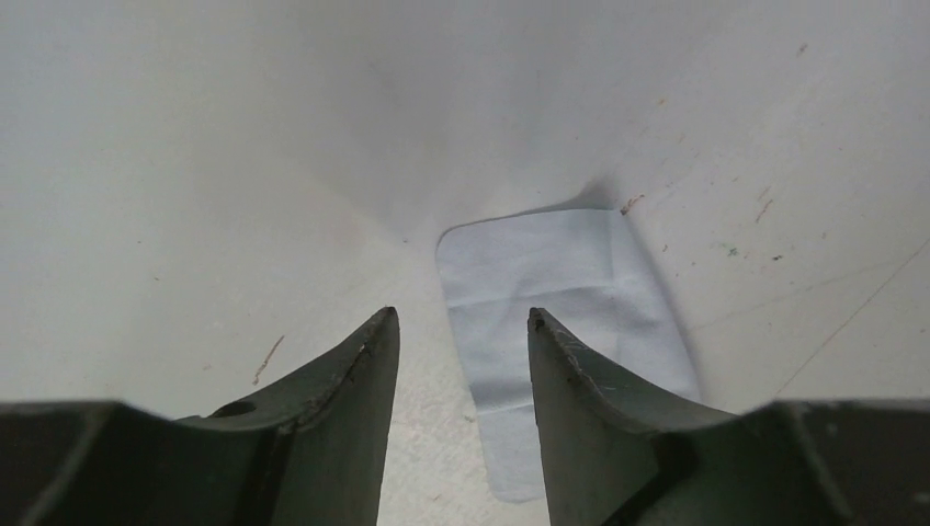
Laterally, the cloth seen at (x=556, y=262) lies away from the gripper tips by three centimetres right.
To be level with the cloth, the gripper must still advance three centimetres.
